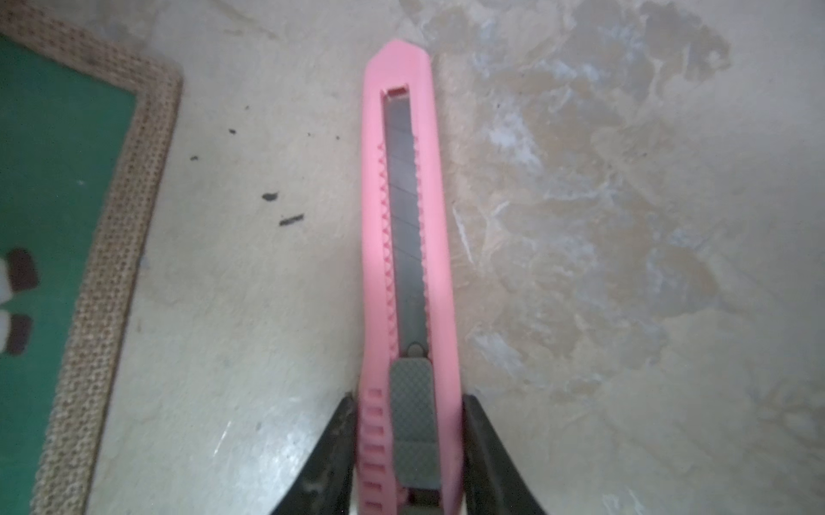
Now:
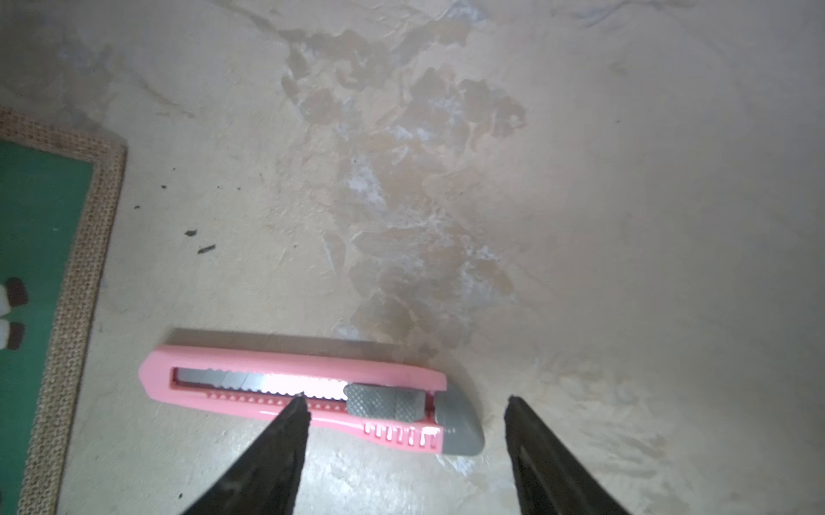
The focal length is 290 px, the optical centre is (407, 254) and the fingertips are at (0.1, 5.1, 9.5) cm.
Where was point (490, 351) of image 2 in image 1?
[688, 374]
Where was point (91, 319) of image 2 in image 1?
[127, 313]
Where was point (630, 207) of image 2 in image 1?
out of view
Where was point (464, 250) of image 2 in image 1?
[650, 233]
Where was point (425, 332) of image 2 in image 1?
[598, 345]
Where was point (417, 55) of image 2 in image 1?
out of view
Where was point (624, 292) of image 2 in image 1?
out of view
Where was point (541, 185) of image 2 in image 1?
[753, 147]
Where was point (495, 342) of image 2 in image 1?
[694, 362]
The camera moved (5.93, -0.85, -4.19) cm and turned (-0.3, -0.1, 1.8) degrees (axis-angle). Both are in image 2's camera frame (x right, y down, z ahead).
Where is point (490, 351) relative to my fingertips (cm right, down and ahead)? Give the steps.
In image 1: (688, 374)
Lens distortion: small
With the camera's turn undone = (688, 374) rotated by (0.3, 0.1, -1.8) degrees = (692, 364)
Disparity in x = 692 - 490 = 202 px
Pixels from centre = 692 - 407 = 285 px
Depth = (focal length × move right - pixels from centre × move ahead) / disparity = (290 × 5.93 - 285 × (-4.19)) / 202 = (1719.7 - (-1194.15)) / 202 = 2913.85 / 202 = 14.4 cm
Right of the camera ≈ 4.2 cm
Down from the camera ≈ 4.5 cm
Offset = (right, down, depth) - fingertips = (4.2, 4.5, 14.4) - (0.1, 5.1, 9.5) = (4.1, -0.6, 4.9) cm
Between the fingers? no
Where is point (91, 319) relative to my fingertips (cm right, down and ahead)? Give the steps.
In image 1: (127, 313)
Lens distortion: small
With the camera's turn undone = (127, 313) rotated by (0.3, 0.1, -1.8) degrees = (130, 320)
Disparity in x = 130 - 91 = 39 px
Pixels from centre = 130 - 407 = -277 px
Depth = (focal length × move right - pixels from centre × move ahead) / disparity = (290 × 5.93 - (-277) × (-4.19)) / 39 = (1719.7 - 1160.63) / 39 = 559.07 / 39 = 14.3 cm
Right of the camera ≈ -15.6 cm
Down from the camera ≈ 3.0 cm
Offset = (right, down, depth) - fingertips = (-15.6, 3.0, 14.3) - (0.1, 5.1, 9.5) = (-15.7, -2.1, 4.8) cm
Between the fingers? no
